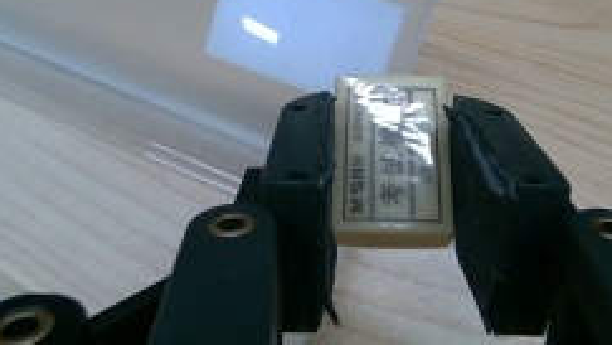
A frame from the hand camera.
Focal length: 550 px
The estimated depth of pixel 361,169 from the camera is 9.6 centimeters.
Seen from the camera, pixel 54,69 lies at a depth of 18.8 centimeters.
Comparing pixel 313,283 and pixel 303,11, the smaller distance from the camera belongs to pixel 313,283.
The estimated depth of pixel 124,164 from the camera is 18.7 centimeters.
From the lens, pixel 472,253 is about 8.6 centimeters away.
